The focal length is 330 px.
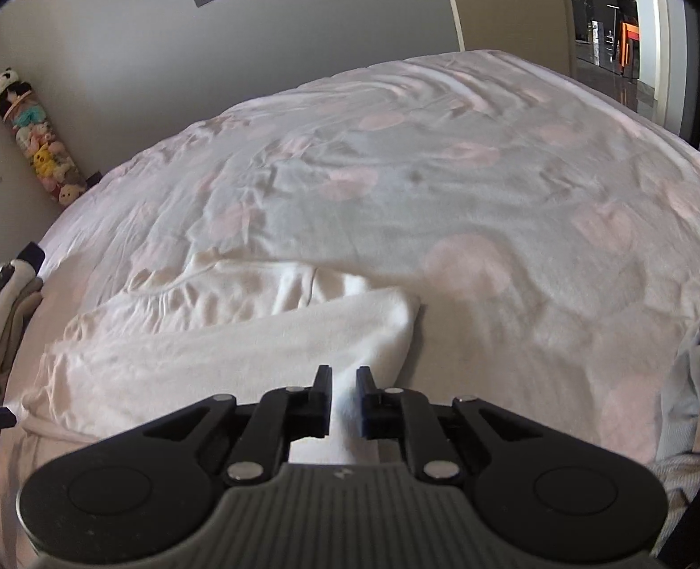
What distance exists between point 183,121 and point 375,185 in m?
1.680

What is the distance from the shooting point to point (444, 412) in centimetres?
8.8

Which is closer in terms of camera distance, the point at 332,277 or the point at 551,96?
the point at 332,277

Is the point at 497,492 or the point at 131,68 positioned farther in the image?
the point at 131,68

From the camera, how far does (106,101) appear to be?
130.7cm

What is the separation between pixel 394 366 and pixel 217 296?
195 mm

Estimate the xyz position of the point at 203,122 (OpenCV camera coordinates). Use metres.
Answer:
(-0.447, -0.502, 0.872)

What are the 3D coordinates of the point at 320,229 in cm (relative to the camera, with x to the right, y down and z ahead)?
(-2.9, -5.4, 32.8)

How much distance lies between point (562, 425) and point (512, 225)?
17.5 centimetres

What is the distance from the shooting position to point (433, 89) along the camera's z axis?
0.538m

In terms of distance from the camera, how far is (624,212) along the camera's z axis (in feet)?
0.789

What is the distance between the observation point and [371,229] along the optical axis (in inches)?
12.10

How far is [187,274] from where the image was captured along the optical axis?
0.337 meters

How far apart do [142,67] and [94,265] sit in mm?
1517

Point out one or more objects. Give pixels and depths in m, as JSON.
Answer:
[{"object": "cream garment", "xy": [216, 345], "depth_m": 0.264}]

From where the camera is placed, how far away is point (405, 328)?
0.213 m

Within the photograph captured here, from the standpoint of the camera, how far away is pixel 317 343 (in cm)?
23.3

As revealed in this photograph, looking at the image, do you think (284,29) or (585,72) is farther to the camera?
(585,72)
